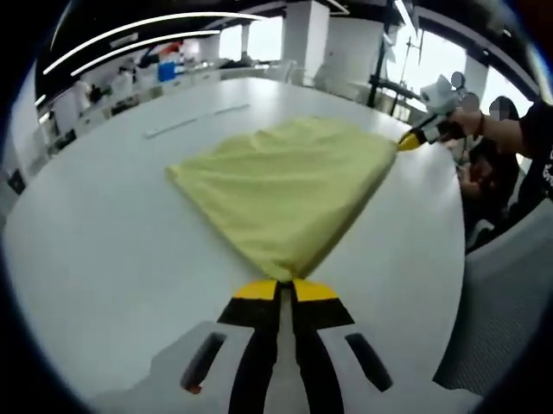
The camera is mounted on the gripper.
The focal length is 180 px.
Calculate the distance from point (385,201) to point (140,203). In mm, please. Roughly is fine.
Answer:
299 mm
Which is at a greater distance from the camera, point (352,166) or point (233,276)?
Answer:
point (352,166)
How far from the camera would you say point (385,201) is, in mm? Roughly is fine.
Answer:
204 mm
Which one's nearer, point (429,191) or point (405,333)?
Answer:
point (405,333)
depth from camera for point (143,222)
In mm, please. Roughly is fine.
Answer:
153 mm
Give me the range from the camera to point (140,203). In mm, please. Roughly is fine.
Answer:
170 mm
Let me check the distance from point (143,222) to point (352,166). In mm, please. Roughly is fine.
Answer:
271 mm
